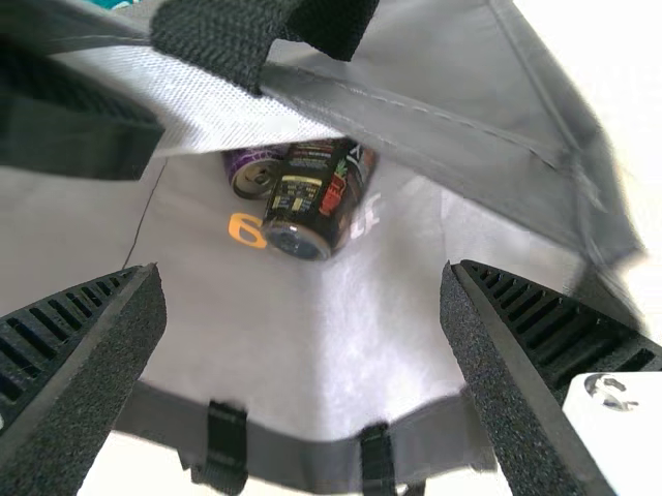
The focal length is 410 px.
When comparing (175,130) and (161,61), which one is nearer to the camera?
(161,61)

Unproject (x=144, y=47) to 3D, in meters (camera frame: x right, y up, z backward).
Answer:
(-0.054, 0.058, -0.117)

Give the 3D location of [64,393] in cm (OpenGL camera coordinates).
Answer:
(-4.5, -2.5, -6.8)

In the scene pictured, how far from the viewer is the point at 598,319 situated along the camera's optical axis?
0.08m

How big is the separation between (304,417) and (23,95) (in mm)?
242

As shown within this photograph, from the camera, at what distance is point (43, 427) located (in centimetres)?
6.2

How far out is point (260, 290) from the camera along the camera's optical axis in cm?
33.7

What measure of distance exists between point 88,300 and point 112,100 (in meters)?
0.07

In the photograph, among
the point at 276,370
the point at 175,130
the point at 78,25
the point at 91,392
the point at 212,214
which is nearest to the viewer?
the point at 91,392

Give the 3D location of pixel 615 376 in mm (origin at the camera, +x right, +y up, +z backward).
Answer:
(45, -20, -63)

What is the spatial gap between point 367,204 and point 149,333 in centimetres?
27.0

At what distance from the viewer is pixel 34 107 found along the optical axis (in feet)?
0.35

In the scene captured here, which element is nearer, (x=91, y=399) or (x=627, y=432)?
(x=627, y=432)

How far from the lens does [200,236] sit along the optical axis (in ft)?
1.14

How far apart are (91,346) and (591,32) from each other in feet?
1.25

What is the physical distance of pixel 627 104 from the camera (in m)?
0.31

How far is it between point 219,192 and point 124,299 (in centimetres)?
29.1

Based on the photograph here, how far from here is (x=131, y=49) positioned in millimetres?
118

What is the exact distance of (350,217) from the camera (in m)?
0.35

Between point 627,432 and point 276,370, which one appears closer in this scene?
point 627,432

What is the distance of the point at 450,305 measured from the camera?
0.11 m

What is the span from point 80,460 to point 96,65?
11.0 centimetres

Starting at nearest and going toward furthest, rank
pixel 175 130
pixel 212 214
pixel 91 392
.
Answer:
1. pixel 91 392
2. pixel 175 130
3. pixel 212 214
